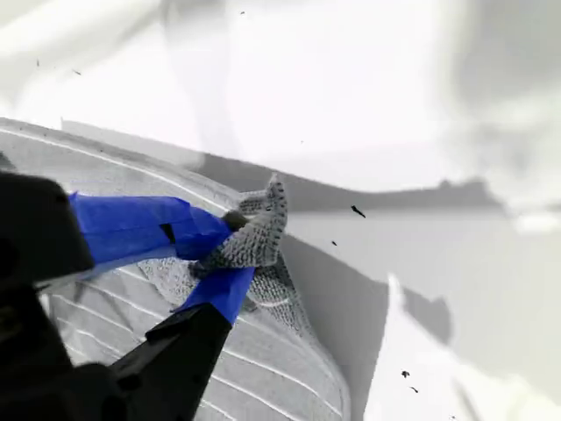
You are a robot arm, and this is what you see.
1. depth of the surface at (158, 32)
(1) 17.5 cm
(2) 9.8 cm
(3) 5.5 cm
(1)
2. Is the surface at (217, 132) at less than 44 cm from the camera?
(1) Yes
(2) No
(1)
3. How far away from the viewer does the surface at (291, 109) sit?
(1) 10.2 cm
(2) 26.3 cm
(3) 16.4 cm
(3)
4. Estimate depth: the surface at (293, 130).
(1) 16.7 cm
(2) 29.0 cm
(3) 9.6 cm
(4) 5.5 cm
(1)
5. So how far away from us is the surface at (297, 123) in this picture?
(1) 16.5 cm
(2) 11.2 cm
(1)
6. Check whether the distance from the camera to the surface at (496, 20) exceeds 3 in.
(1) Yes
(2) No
(1)
